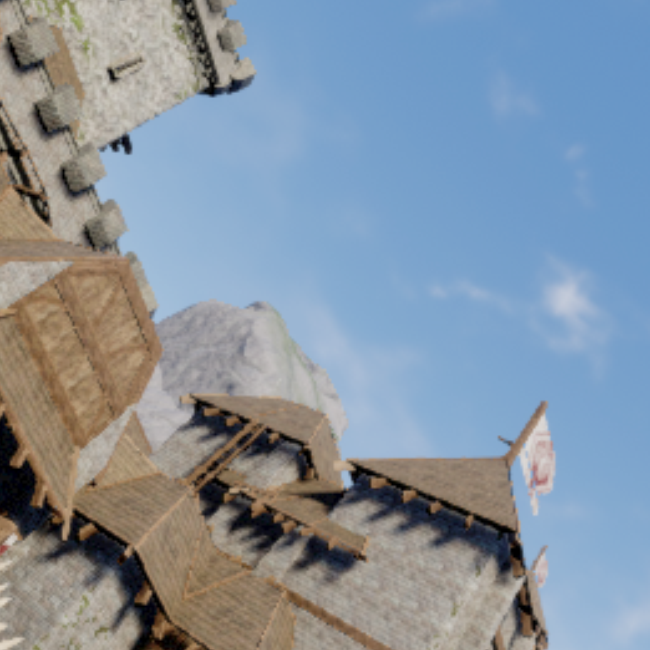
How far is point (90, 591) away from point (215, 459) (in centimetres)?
1081

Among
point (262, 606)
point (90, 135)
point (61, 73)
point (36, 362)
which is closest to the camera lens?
point (36, 362)

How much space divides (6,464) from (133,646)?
7463mm

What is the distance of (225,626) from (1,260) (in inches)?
494

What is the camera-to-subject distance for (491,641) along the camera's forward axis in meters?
28.4

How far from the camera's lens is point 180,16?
4368cm

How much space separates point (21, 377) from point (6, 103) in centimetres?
1783

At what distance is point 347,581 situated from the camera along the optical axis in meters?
28.1

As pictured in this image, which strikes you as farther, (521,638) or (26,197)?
(26,197)

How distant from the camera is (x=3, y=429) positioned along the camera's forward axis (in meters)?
19.2

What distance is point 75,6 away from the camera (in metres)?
38.6

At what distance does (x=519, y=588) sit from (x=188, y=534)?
11.0 metres

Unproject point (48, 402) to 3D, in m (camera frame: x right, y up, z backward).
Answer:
(-6.58, -1.66, -19.60)

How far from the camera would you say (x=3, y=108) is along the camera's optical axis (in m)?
30.3

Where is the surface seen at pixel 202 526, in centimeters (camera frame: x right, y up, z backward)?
(-391, -619, -2724)

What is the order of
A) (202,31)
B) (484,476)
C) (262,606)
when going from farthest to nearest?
(202,31) → (484,476) → (262,606)

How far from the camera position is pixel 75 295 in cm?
1949

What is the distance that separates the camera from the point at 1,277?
58.5ft

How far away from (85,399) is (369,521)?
12845mm

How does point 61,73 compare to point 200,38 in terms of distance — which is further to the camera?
point 200,38

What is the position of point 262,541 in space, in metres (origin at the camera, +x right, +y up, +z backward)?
(-2.19, -7.36, -30.18)

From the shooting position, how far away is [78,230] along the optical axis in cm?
3598

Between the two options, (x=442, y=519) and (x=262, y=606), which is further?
(x=442, y=519)
